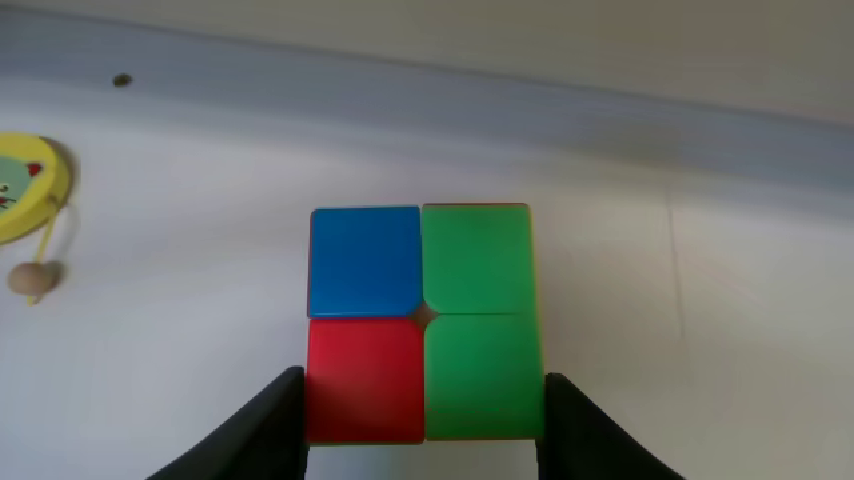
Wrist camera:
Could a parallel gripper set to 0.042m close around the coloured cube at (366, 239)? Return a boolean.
true
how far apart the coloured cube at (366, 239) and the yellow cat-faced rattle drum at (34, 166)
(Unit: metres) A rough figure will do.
Roughly 0.17m in a straight line.
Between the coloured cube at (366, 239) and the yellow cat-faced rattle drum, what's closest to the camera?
The coloured cube, it seems.
